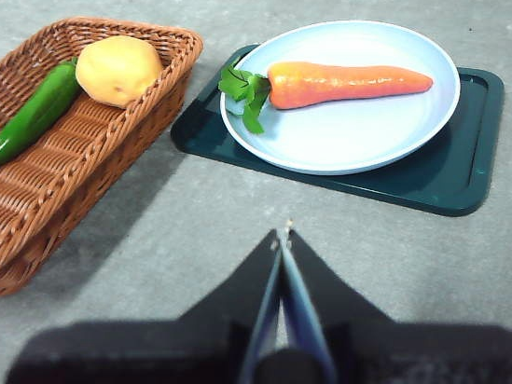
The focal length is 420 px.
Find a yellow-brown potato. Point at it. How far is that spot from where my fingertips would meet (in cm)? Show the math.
Where the fingertips would meet: pixel (284, 260), depth ≈ 12.3 cm
Yellow-brown potato: pixel (118, 69), depth ≈ 36.3 cm
Forward = object depth - fingertip depth = 36.3 - 12.3 = 24.0 cm
Right of the fingertips ≈ -14.1 cm
Down from the fingertips ≈ -10.7 cm
Total distance = √(forward² + right² + down²) = √(24.0² + (-14.1)² + (-10.7)²) = 29.8 cm
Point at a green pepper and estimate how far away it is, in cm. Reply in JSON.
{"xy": [27, 116], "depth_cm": 37.4}
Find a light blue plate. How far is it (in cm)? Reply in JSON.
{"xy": [350, 142], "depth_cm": 33.4}
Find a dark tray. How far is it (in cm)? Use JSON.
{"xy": [461, 178], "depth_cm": 29.7}
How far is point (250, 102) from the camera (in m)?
0.340
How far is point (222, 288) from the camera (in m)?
0.091
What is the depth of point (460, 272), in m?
0.258
